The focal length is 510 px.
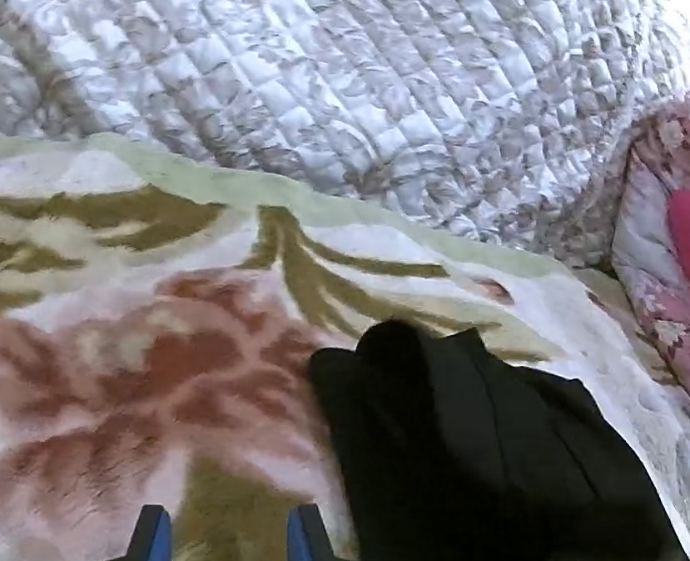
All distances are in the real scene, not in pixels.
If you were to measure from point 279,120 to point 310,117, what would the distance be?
0.031 m

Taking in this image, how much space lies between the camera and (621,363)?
42.5 centimetres

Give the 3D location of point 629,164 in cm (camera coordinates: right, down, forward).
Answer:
(39.6, -17.4, 61.6)

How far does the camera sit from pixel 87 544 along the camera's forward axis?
0.138 metres

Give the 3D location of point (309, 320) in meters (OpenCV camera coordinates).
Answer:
(-0.021, 0.024, 0.303)

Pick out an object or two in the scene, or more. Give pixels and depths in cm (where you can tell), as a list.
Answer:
- quilted cover [274, 21]: 44.3 cm
- pants [483, 479]

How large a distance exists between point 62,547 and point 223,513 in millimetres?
60

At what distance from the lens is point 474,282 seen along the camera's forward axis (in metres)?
0.451

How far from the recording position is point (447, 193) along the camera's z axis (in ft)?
1.839

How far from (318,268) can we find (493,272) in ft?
0.691

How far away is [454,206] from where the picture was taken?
57.2 centimetres

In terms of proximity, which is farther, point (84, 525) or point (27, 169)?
point (27, 169)

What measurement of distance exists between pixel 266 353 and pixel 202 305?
4.5cm

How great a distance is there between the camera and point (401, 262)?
0.401 m

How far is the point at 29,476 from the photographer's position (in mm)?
151

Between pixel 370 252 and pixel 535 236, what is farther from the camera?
pixel 535 236

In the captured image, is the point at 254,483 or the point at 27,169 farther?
the point at 27,169

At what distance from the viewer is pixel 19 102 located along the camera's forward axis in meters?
0.377
